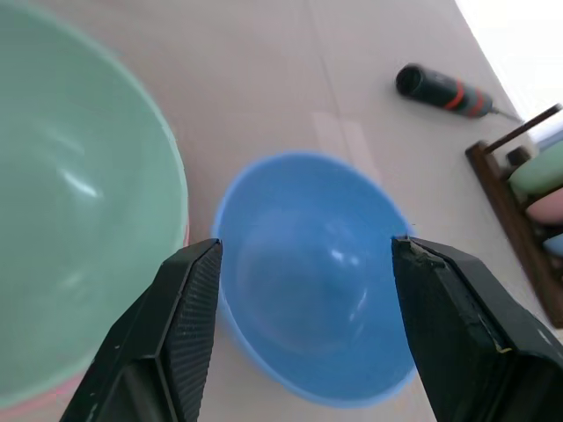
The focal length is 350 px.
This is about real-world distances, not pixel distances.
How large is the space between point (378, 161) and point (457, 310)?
10.85 inches

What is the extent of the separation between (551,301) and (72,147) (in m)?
0.437

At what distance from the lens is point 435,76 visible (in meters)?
0.373

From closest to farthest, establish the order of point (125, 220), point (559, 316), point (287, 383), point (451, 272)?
point (451, 272), point (287, 383), point (125, 220), point (559, 316)

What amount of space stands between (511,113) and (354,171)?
47.6 cm

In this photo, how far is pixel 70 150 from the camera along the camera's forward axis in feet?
0.596

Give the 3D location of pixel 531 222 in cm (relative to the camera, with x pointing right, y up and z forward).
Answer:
(27.2, -1.3, 36.5)

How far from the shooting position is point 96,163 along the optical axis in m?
0.183

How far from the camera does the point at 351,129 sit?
1.062ft

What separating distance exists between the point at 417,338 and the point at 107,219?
0.156m

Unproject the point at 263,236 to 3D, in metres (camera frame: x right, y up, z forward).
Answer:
(-0.008, -0.015, 0.209)

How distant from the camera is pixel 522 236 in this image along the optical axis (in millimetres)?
366

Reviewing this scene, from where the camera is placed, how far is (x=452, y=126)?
43.0cm

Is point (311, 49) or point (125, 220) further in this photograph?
point (311, 49)

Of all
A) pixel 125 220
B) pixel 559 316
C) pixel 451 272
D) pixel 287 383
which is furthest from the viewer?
pixel 559 316

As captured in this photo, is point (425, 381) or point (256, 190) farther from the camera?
point (256, 190)

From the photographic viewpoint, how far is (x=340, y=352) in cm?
19.8

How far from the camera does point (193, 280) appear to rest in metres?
0.074

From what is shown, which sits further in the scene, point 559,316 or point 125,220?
point 559,316

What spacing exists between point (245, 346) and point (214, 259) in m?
0.055

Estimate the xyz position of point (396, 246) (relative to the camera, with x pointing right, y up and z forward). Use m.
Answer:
(0.035, -0.010, 0.101)

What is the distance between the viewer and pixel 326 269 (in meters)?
0.229
